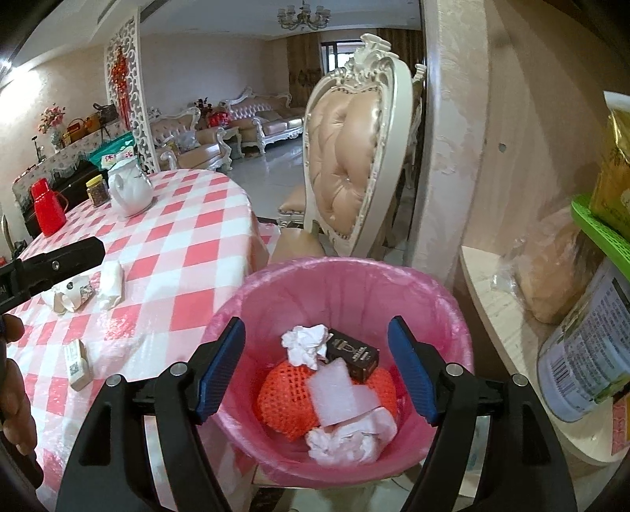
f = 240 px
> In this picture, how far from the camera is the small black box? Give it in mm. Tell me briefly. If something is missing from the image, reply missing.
Roughly 309 mm from the viewpoint.
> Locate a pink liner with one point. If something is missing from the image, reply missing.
(342, 284)
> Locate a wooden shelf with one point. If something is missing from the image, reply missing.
(491, 299)
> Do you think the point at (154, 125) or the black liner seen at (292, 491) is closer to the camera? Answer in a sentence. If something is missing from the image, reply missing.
missing
